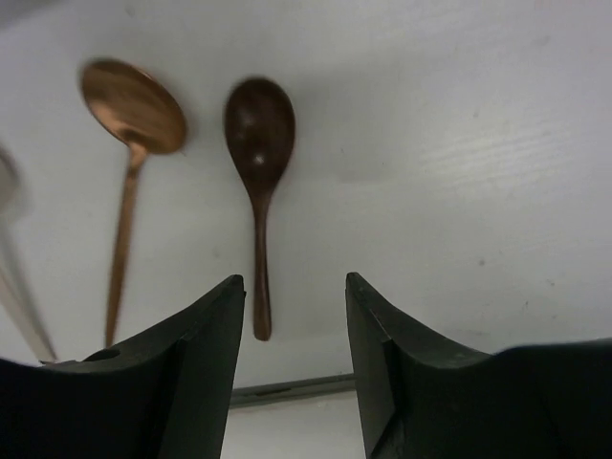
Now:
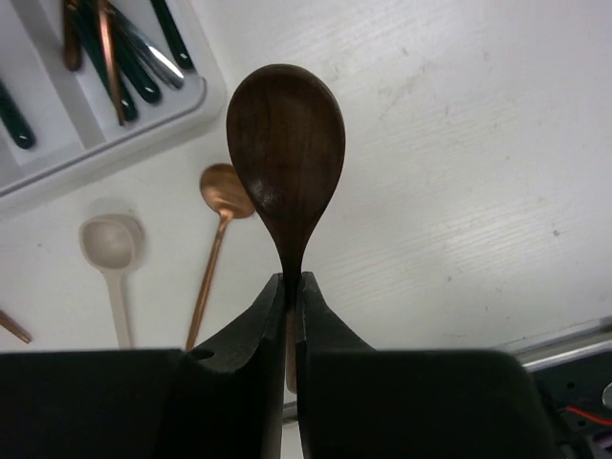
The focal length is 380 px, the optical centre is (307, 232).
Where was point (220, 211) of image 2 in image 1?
[129, 143]
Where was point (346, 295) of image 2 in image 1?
[328, 273]
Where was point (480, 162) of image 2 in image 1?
[580, 82]
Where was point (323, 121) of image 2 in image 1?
moved
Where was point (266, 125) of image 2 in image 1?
moved
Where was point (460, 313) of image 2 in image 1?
[487, 306]
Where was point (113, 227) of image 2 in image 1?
out of view
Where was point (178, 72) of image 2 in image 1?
out of view
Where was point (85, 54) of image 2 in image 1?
out of view
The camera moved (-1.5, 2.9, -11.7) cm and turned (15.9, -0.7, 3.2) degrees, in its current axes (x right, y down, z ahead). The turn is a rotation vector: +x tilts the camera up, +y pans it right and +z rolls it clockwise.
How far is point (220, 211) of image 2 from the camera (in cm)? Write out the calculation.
Match in image 1: (129, 143)
Lens distortion: small
Without the rotation = (129, 143) rotated by (-15.9, 0.7, -3.2) degrees = (137, 260)
Parallax in x = 137 - 220 = -83 px
Pixels from centre = 137 - 307 = -170 px
Depth = (focal length × move right - pixels from centre × move ahead) / parallax = (380 × (-1.5) - (-170) × (-11.7)) / (-83) = (-570 - 1989) / (-83) = -2559 / (-83) = 30.8 cm
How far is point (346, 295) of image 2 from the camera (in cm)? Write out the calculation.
Match in image 1: (328, 273)
Lens distortion: small
Without the rotation = (328, 273) rotated by (-15.9, 0.7, -3.2) degrees = (340, 384)
Parallax in y = 384 - 295 = 89 px
Pixels from centre = 384 - 232 = 152 px
Depth = (focal length × move down - pixels from centre × move ahead) / parallax = (380 × 2.9 - 152 × (-11.7)) / 89 = (1102 - (-1778.4)) / 89 = 2880.4 / 89 = 32.4 cm
